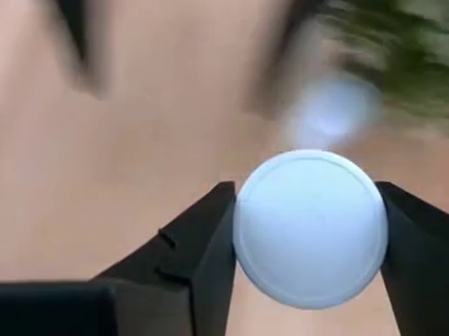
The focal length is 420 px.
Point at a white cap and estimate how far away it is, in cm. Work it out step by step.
Location: (309, 236)
Opposite edges: (310, 150), (310, 308)
Size in the image = 308 - 150 = 158 px
Actual size ≈ 3.4 cm
Distance from the camera = focal length × actual size / size in the image = 420 × 3.4 / 158 = 9.0 cm
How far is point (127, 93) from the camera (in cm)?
30.7
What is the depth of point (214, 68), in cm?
32.8
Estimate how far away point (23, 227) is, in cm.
26.4
